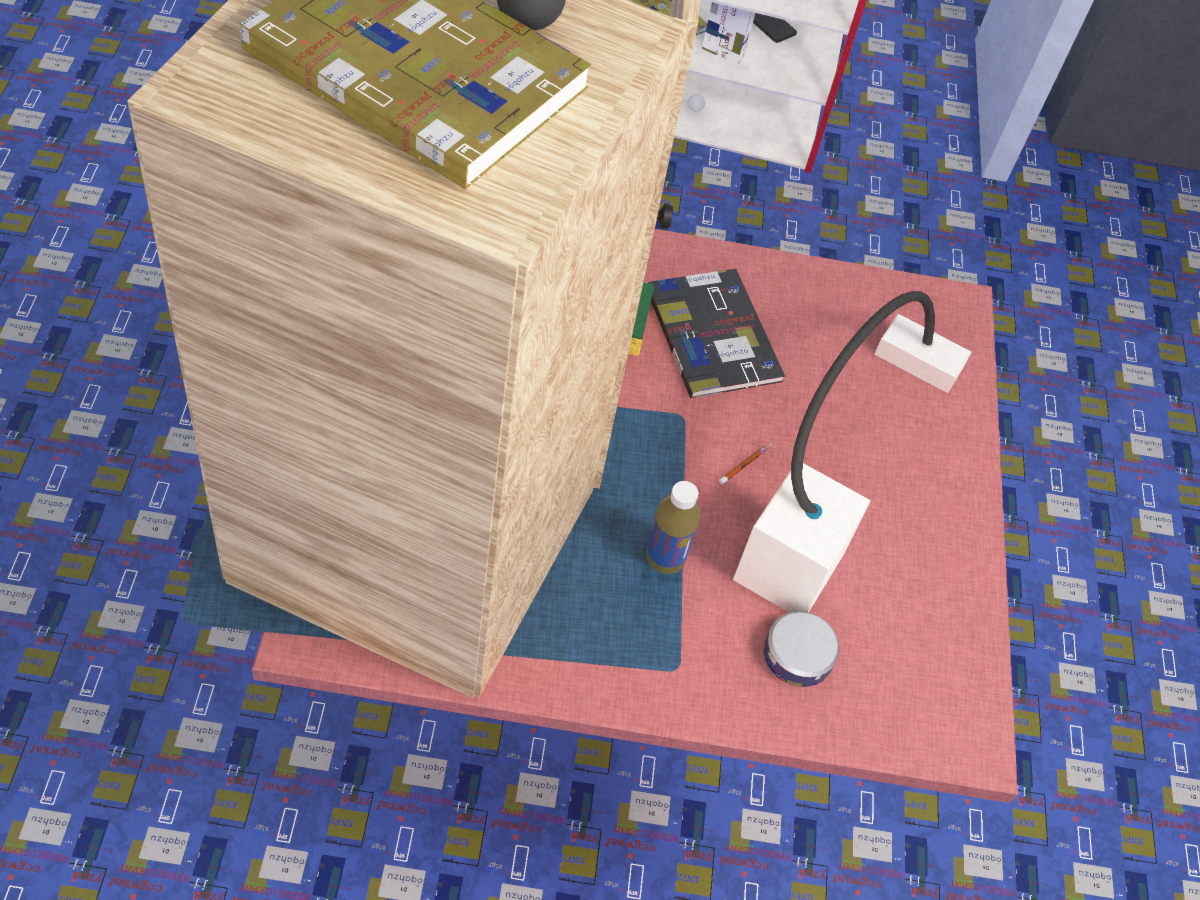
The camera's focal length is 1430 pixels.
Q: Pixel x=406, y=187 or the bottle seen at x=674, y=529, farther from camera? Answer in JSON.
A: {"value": "bottle seen at x=674, y=529"}
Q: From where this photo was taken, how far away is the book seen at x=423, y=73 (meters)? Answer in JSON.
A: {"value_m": 1.09}
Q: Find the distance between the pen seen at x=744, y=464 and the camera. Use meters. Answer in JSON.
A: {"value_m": 1.83}
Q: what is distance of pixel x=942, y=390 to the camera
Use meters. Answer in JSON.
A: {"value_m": 1.95}
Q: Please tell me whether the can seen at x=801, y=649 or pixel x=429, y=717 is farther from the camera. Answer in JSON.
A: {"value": "pixel x=429, y=717"}
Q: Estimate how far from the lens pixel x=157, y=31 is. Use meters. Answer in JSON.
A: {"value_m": 3.41}
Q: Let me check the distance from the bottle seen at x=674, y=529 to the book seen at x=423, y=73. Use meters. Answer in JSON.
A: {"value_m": 0.71}
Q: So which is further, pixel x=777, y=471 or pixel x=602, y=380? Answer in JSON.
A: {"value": "pixel x=777, y=471"}
